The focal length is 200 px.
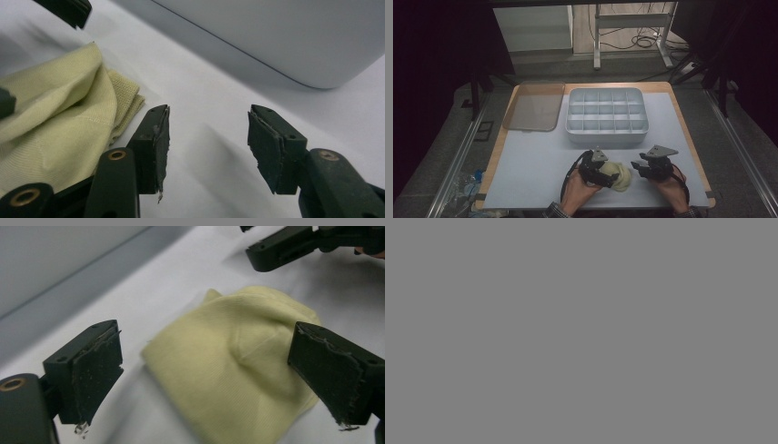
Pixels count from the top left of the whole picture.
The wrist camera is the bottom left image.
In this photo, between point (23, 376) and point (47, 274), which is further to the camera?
point (47, 274)

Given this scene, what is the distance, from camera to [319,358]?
0.241 ft

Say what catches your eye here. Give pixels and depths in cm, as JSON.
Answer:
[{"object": "crumpled pale-yellow knitted cloth", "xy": [236, 362], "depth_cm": 10.0}]

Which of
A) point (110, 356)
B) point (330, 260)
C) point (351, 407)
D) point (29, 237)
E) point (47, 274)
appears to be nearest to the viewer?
point (351, 407)

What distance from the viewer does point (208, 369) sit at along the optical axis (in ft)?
0.311

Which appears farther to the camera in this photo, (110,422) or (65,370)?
(110,422)

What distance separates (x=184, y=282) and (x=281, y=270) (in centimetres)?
9.1

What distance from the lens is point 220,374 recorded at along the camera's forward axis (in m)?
0.095

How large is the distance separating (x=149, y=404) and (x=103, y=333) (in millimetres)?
55

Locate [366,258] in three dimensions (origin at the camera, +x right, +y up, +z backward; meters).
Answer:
(0.178, 0.079, -0.201)

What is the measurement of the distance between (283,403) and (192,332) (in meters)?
0.057

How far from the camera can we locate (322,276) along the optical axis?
0.597 feet

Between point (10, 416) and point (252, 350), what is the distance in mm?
91

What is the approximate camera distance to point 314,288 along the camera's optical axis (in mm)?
174

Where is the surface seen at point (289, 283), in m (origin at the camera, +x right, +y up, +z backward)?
(0.085, 0.045, -0.172)

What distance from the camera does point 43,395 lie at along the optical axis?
5.6cm

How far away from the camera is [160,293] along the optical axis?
0.496 feet

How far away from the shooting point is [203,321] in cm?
10.5
